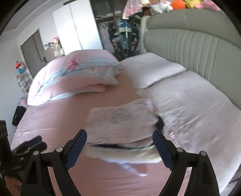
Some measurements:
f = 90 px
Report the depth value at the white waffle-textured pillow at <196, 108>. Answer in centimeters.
31.3

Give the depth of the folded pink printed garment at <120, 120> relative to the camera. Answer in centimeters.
23.5

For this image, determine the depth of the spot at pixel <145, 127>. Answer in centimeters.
19.7

